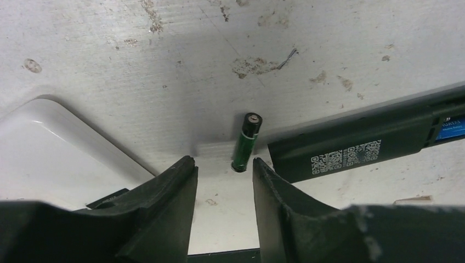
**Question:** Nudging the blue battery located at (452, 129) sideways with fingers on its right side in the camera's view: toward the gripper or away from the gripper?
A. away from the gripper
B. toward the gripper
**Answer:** B

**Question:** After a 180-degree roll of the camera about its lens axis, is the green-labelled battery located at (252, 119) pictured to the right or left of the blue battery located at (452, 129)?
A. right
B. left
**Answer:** A

